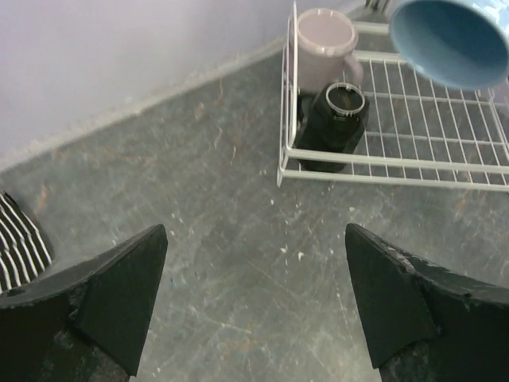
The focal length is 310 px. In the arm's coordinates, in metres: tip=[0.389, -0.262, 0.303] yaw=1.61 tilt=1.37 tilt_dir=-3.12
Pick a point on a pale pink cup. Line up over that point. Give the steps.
Pale pink cup: at (325, 39)
Going straight down, the gripper lands at: (241, 309)
Offset right in the picture: about 0.111 m
Offset up in the picture: about 0.350 m
Picture right, in the arm's axes = (cos(yaw), sin(yaw)) = (cos(1.61), sin(1.61)) = (-0.039, 0.999)
Picture up, in the arm's axes = (-sin(yaw), cos(yaw)) = (-0.999, -0.039)
Move = offset right * picture right + offset up * picture up = 0.111 * (-0.039, 0.999) + 0.350 * (-0.999, -0.039) = (-0.354, 0.097) m
New position = tip + move = (0.389, -0.262) + (-0.354, 0.097) = (0.035, -0.165) m
Length of the move = sqrt((-0.354)^2 + 0.097^2) = 0.367 m
Lined up to begin with (within 0.02 m)? 0.367 >= 0.02, so no
